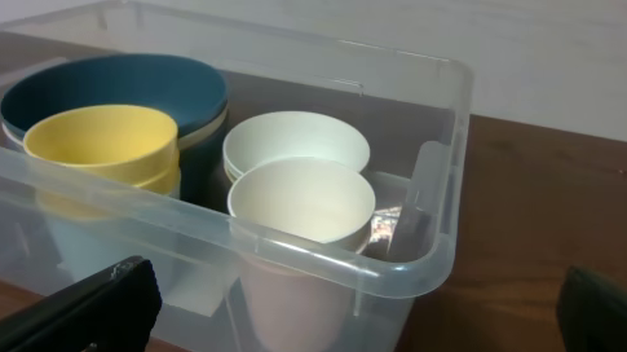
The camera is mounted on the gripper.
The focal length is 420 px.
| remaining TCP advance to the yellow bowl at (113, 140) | 161 millimetres |
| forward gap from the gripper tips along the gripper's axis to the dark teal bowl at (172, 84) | 320 millimetres |
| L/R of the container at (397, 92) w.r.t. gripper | Right |
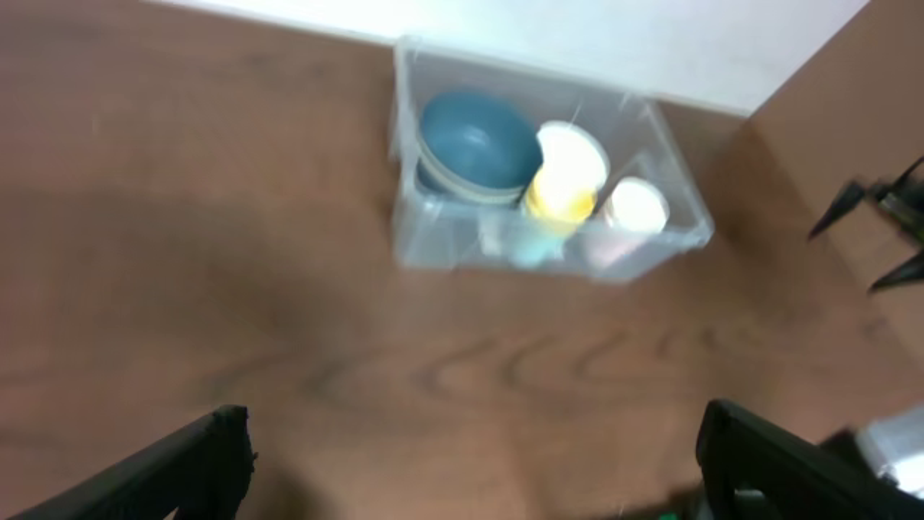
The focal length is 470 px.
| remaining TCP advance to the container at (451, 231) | 384 millimetres |
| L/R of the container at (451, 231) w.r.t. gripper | Left |
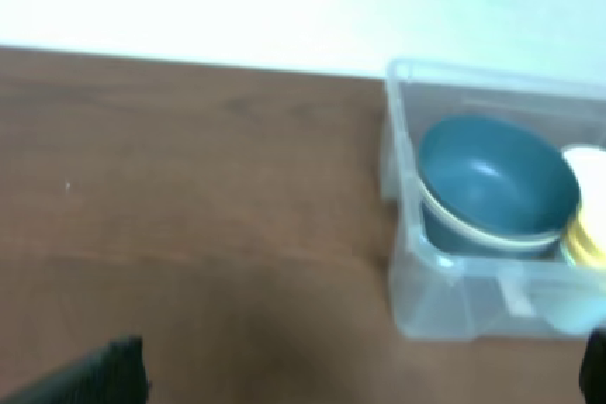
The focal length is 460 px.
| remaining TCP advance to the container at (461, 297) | 209 millimetres |
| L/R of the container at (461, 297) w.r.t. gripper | Right |
